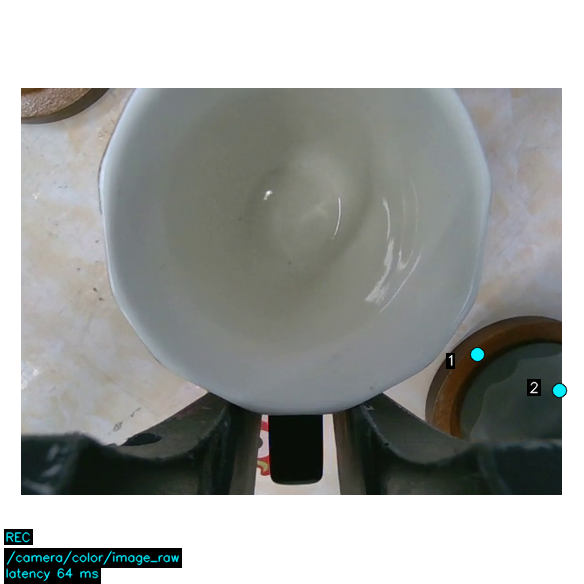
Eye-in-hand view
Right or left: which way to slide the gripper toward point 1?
right

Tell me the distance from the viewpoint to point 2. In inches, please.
6.6 inches

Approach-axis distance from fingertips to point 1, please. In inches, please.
1.6 inches

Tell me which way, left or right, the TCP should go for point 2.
right

